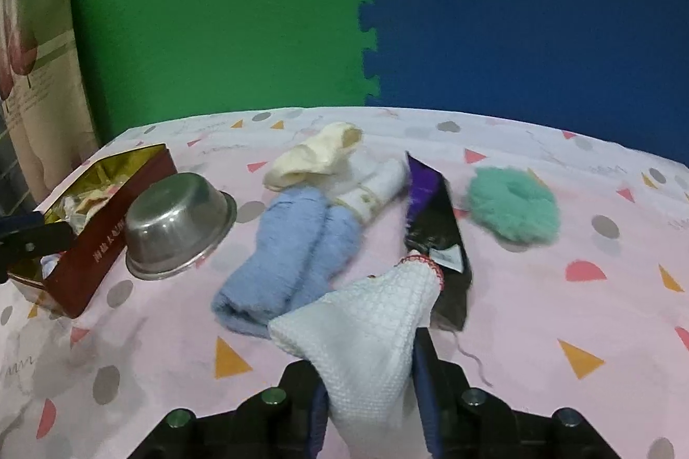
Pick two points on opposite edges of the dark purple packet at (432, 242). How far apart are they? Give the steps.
True size ~ 3.6 cm
Opposite edges: (408, 250), (461, 235)
Apparent size = sqrt((461 - 408)**2 + (250 - 235)**2) = 55 px
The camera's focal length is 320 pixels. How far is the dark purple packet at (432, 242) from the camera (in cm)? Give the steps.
Depth = focal length * true size / apparent size = 320 * 3.6 / 55 = 20.9 cm
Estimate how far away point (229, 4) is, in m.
0.372
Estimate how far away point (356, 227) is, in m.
0.230
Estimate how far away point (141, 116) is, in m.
0.570
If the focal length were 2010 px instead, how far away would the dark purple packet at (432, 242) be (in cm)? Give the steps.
Depth = focal length * true size / apparent size = 2010 * 3.6 / 55 = 131.6 cm
